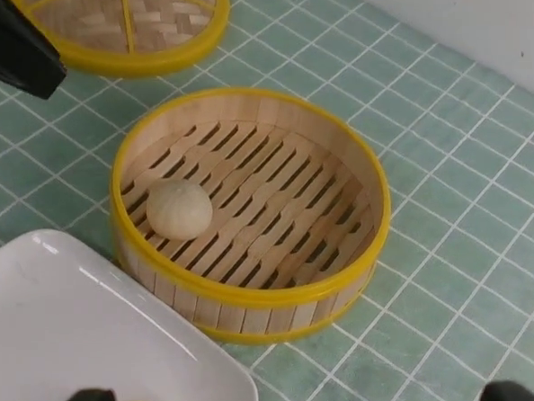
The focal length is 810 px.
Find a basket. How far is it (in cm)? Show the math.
Location: (264, 280)
Edge pixels: (134, 129), (362, 290)
Size in pixels = sqrt((362 - 134)^2 + (290 - 129)^2) = 279 px
True size ≈ 22.7 cm
Depth = focal length * true size / size in pixels = 810 * 22.7 / 279 = 65.9 cm
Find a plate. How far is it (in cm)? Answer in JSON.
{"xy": [44, 326], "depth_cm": 60.7}
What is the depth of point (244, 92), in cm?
71.5
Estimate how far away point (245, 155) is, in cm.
71.6
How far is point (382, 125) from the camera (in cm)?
80.1
